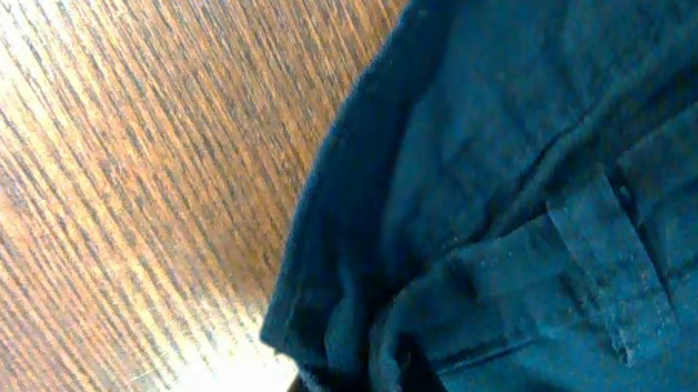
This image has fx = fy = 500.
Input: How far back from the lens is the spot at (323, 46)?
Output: approximately 8.8 cm
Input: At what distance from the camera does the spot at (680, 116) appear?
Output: approximately 9.6 cm
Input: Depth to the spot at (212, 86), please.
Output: approximately 8.8 cm
